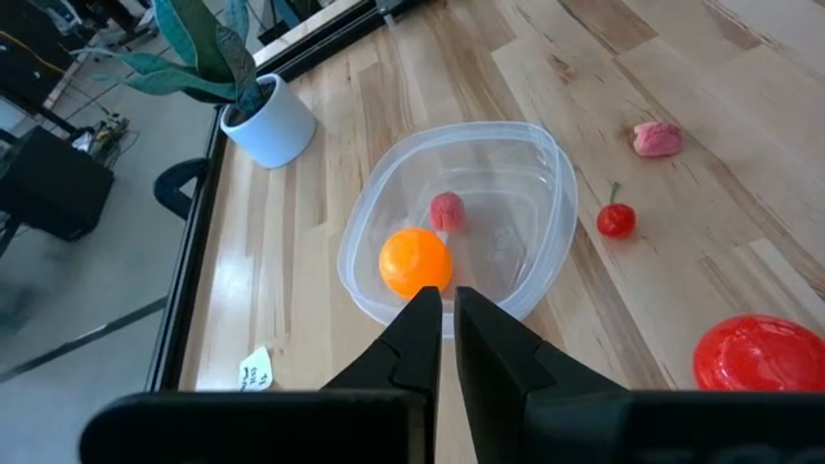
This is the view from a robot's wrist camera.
Question: Which way, up or down in the image, would the orange ball have to slide to end up at the container at (496, 161)?
Answer: Up.

Question: Does the red fruit at (447, 217) exceed the width that fits between gripper fingers opened to 10 millimeters? Reply YES or NO.
Answer: YES.

Question: To move the red fruit at (447, 217) onto the spot where the orange ball at (414, 259) is, which way and how far in camera left/right, up/down and forward/back?
Answer: Left: 27 millimeters / down: 32 millimeters / back: 48 millimeters.

